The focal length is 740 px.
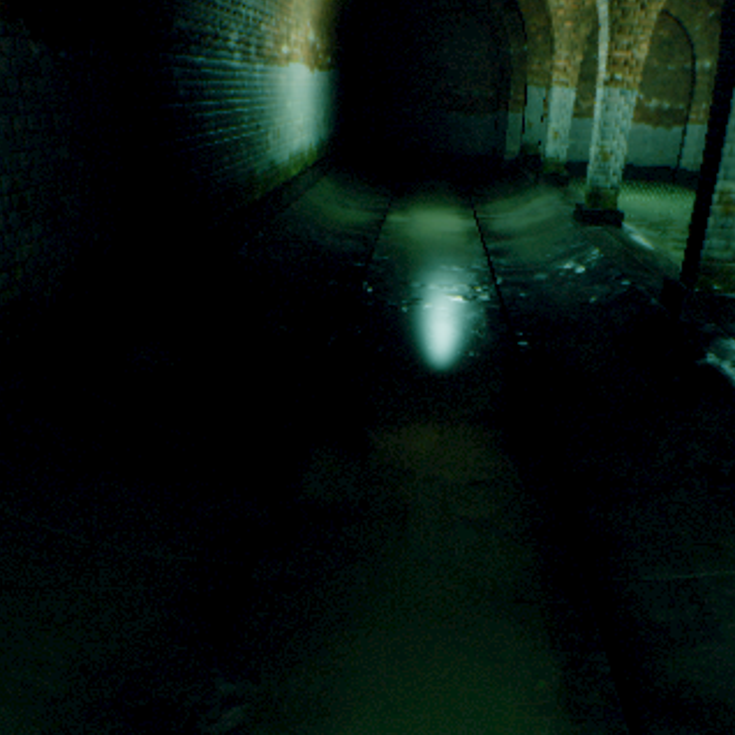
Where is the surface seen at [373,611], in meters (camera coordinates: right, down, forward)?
(0.04, 1.15, 3.33)

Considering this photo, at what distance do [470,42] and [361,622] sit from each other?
19238 mm

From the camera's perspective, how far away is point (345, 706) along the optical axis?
109 inches

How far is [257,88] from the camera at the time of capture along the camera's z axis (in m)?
10.2

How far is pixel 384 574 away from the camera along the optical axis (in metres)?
3.61

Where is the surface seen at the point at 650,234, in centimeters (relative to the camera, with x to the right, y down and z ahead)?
(489, -219, 1260)

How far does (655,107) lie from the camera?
19923 millimetres

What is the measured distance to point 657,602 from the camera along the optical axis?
316cm

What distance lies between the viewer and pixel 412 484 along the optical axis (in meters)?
4.50

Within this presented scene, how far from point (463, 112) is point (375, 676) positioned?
1937cm

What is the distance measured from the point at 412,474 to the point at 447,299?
4.41 metres

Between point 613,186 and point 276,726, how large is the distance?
9.99m

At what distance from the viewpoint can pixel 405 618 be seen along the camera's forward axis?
328 centimetres

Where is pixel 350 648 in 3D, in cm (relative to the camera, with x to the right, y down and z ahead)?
(-7, 123, 309)

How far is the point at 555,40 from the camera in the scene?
587 inches

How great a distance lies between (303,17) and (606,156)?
5.55 m

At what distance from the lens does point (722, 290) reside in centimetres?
635
